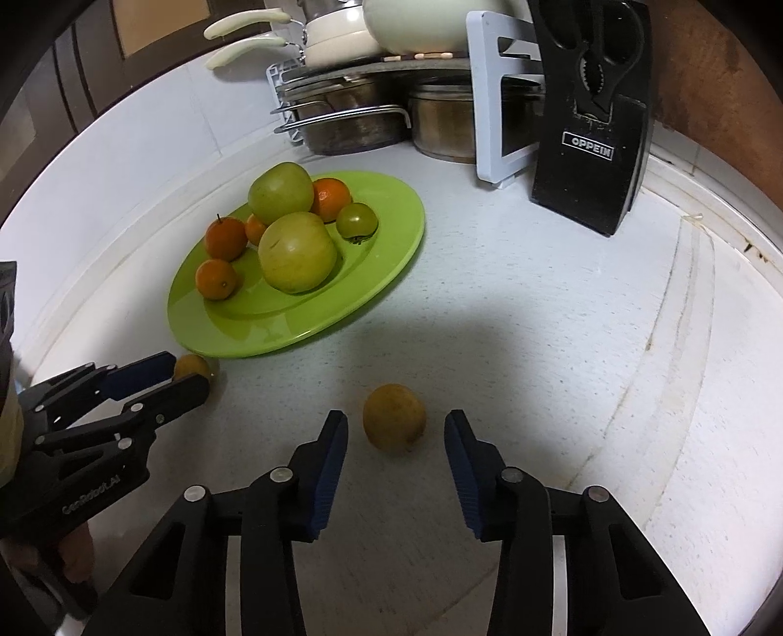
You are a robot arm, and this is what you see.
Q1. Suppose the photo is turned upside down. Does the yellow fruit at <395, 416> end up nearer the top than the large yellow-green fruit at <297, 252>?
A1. Yes.

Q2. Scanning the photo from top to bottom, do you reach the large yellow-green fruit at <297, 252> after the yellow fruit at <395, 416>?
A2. No.

